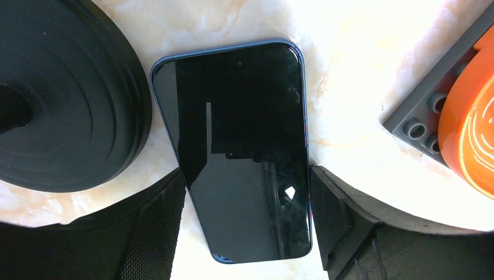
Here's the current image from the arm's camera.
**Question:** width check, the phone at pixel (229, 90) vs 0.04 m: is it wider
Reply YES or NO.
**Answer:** YES

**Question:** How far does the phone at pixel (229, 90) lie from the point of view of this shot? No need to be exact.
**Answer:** I'd say 0.12 m.

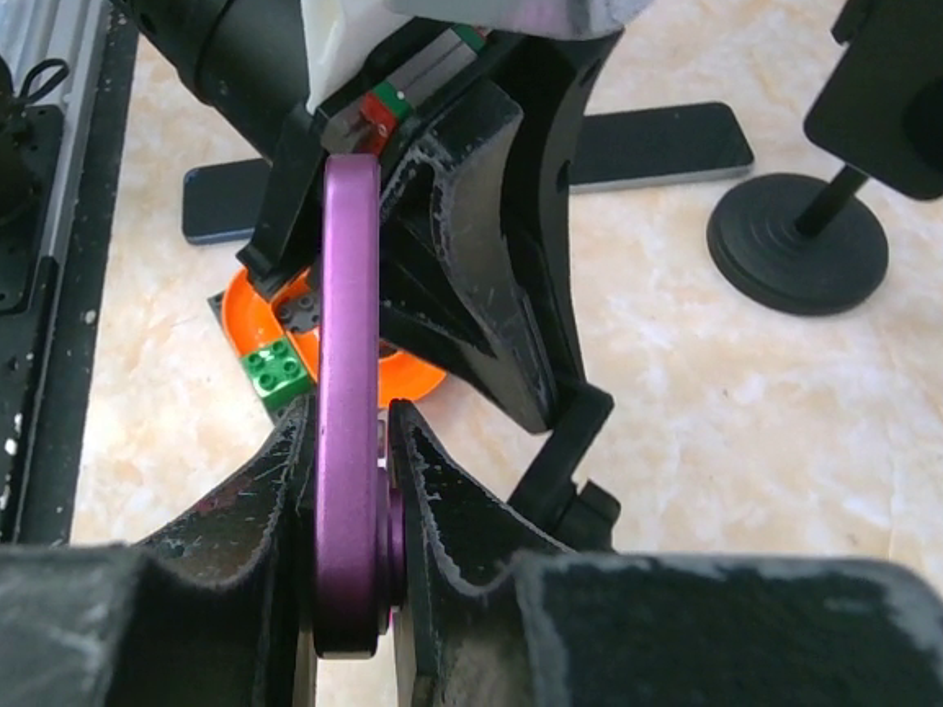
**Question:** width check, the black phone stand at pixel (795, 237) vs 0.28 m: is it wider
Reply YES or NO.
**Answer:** NO

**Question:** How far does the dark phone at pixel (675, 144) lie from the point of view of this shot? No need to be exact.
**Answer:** I'd say 0.52 m.

